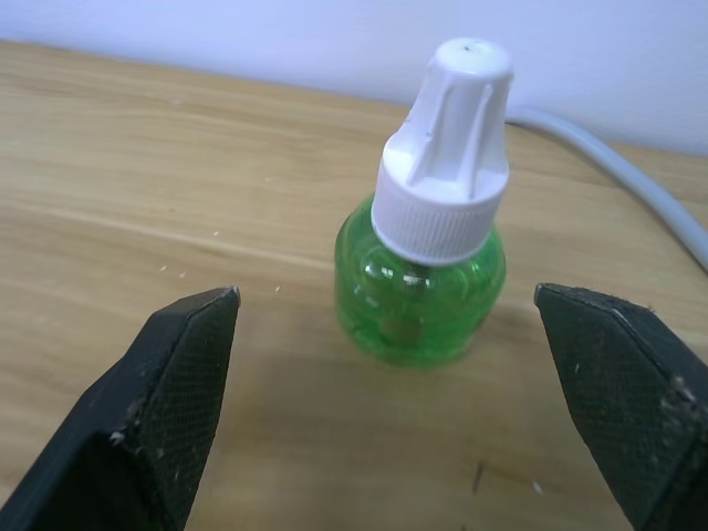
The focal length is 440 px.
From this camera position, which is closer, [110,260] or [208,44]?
[110,260]

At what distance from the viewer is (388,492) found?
103mm

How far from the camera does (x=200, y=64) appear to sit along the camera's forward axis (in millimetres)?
235

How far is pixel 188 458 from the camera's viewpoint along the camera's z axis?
71 millimetres

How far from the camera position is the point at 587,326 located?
0.080m

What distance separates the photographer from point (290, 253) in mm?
152

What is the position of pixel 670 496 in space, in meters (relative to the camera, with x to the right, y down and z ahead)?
(0.045, 0.032, 0.061)

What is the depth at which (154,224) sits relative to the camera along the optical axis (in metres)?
0.157

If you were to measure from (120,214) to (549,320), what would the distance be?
0.479 ft

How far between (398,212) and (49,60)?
0.801ft

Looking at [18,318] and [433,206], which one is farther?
[18,318]

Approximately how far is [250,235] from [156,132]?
0.079 m

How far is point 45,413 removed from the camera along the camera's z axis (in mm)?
113

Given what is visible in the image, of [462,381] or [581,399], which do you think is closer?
[581,399]

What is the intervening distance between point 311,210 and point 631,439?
12.4cm

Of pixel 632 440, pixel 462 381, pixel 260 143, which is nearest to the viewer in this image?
pixel 632 440

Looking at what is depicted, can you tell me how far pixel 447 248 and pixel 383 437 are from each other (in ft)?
0.178

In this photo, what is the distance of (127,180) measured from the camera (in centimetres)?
17.1

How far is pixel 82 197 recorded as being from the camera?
0.164 m

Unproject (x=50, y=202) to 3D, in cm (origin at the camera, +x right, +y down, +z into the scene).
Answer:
(-11.1, -2.2, 16.2)

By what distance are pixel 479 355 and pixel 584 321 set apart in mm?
50

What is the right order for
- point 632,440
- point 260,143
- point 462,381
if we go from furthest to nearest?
point 260,143 → point 462,381 → point 632,440

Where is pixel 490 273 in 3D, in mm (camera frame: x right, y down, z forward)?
(33, 2, 105)
